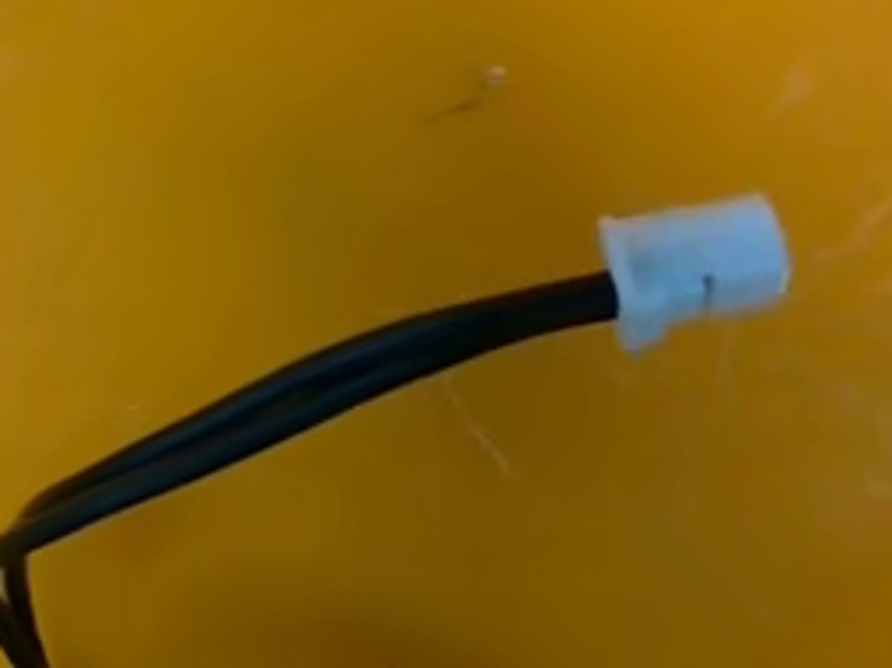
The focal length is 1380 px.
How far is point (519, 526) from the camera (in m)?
0.106
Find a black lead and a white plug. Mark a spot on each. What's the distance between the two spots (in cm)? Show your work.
Black lead: at (302, 410), depth ≈ 10.2 cm
White plug: at (690, 267), depth ≈ 10.2 cm
Offset across the image ≈ 3.1 cm
Depth offset = 10.2 − 10.2 = 0.0 cm
Total distance = √(offset across the image² + depth offset²) = √(3.1² + 0.0²) = 3.1 cm
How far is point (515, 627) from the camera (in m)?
0.108
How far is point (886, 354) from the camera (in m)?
0.106
